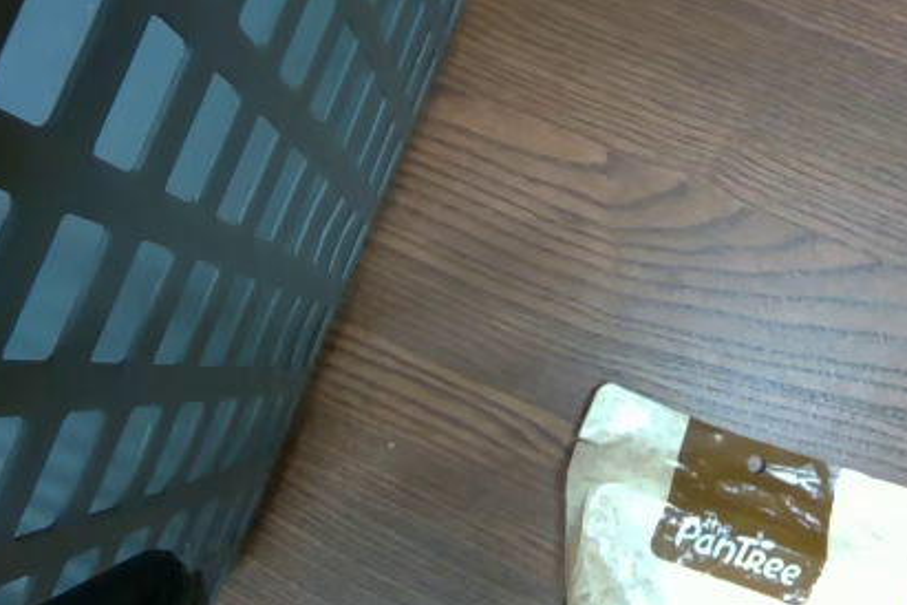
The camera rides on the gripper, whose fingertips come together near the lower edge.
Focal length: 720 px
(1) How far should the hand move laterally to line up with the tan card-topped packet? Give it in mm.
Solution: 89mm right
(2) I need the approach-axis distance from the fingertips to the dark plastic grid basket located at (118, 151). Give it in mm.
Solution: about 62mm
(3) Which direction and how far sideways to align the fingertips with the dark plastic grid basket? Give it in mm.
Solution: 76mm left
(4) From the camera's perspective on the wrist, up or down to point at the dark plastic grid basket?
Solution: up
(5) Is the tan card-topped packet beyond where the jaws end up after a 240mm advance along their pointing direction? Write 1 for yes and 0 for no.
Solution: 0
